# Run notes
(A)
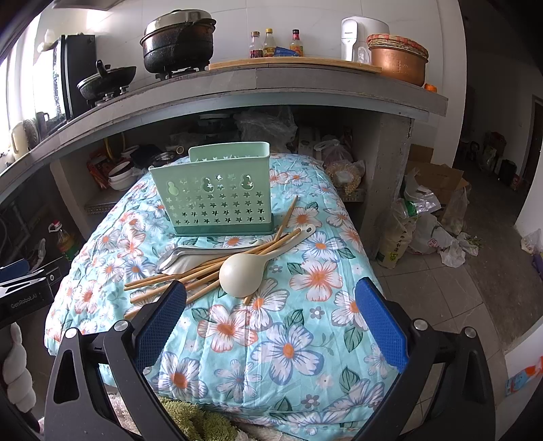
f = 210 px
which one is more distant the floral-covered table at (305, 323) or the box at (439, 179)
the box
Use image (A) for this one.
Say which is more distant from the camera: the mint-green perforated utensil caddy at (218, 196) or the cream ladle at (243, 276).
the mint-green perforated utensil caddy
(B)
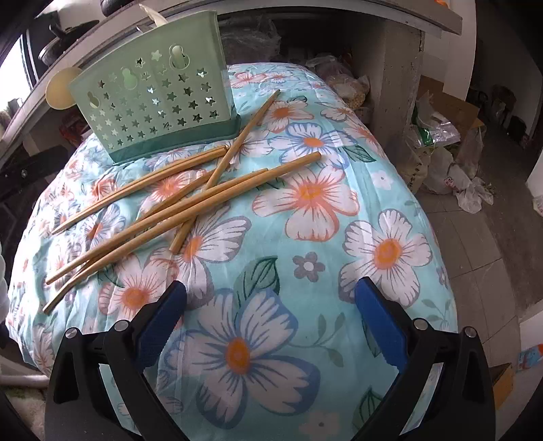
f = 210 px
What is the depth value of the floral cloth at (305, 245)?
12.2 centimeters
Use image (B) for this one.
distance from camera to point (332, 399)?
6.8 centimeters
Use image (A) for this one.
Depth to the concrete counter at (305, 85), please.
43.1 centimeters
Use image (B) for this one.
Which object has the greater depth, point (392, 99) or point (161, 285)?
point (392, 99)
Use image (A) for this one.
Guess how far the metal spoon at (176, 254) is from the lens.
28.9 centimeters
